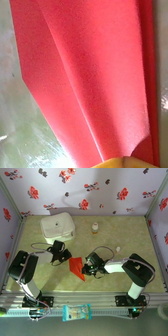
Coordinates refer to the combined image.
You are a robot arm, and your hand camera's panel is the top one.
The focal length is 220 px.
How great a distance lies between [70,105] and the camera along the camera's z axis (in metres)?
0.11

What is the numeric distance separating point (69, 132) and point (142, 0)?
0.08 m

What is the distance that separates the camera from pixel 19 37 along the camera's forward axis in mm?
136

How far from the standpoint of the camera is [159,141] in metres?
0.08

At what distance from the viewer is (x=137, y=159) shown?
84 mm

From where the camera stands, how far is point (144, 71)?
7.1cm

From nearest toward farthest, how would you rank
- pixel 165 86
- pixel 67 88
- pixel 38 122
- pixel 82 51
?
pixel 165 86 → pixel 82 51 → pixel 67 88 → pixel 38 122

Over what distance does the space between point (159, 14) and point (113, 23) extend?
0.054 feet

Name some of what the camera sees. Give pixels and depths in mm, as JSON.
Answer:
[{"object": "layered paper", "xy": [89, 46], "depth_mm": 87}]

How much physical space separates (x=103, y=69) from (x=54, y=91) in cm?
4.6

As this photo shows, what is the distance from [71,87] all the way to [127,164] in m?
0.04

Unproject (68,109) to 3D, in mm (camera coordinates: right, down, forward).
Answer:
(-7, 13, 117)

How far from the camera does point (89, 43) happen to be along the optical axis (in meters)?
0.09

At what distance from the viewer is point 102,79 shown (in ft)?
0.29

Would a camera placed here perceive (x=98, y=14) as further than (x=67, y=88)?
No

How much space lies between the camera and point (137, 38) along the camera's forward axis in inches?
2.70

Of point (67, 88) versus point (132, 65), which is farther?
point (67, 88)

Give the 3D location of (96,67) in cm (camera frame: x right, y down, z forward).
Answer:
(0.5, -0.7, 8.8)
